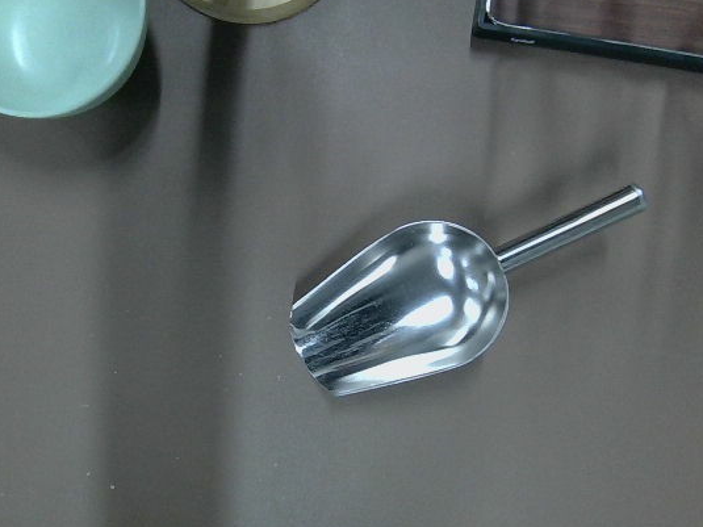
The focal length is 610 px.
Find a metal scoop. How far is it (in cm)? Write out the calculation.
Location: (414, 306)
Opposite edges: (456, 224), (489, 346)
Apparent size = sqrt((489 - 456)^2 + (346 - 224)^2) = 126 px
Actual size ≈ 8.1 cm
Depth = focal length * actual size / apparent size = 610 * 8.1 / 126 = 39.2 cm
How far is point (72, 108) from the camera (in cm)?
35.7
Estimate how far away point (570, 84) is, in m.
0.418
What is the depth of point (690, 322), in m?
0.435
